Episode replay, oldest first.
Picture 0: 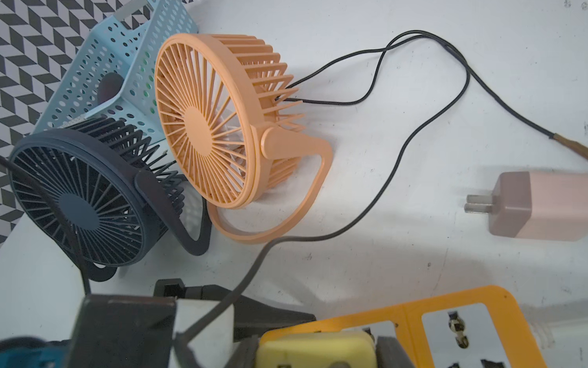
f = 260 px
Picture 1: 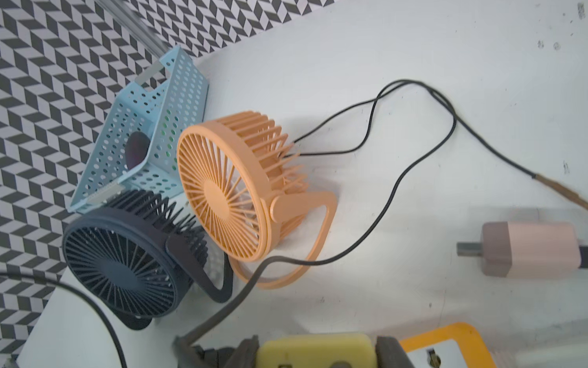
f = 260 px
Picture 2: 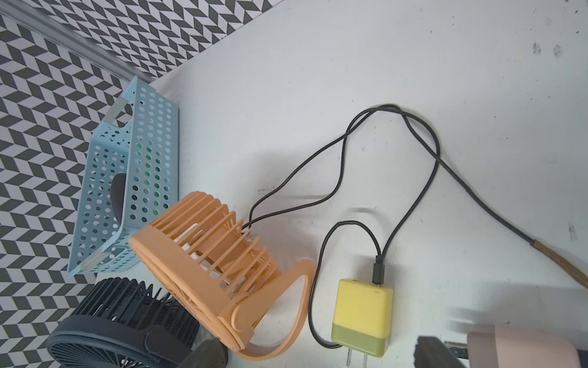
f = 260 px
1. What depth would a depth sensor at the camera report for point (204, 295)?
~17.7 cm
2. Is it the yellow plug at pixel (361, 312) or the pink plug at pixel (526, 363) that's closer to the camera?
the pink plug
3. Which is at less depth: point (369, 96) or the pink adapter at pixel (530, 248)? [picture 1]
the pink adapter at pixel (530, 248)
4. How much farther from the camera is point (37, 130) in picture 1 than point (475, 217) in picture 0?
33.8 cm
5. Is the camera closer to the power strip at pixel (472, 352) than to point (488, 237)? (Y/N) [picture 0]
Y
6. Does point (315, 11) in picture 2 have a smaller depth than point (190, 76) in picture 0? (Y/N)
N
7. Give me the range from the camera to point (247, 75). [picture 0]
~18.0 cm
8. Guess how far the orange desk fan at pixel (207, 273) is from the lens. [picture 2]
~18.2 cm
